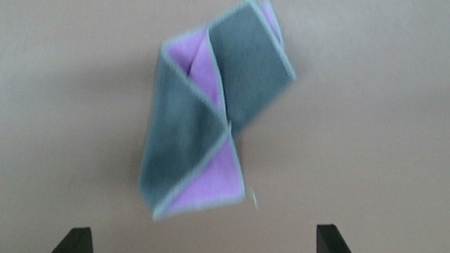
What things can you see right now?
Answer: I can see a folded purple and grey-teal cloth, a beige surface and the two dark tips of my gripper.
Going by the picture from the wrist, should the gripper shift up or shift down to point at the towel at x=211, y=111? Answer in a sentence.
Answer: Shift up.
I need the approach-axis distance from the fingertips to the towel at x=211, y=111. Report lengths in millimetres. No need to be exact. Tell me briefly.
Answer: Looks like 230 millimeters.
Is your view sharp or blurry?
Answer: Somewhat blurry
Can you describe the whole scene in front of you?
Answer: A folded two-tone cloth, dark grey-teal on one side and purple on the other with a pale edge, lies on a plain beige surface. The dark tips of my gripper show at the bottom edge of the view, and they aren't holding the cloth.
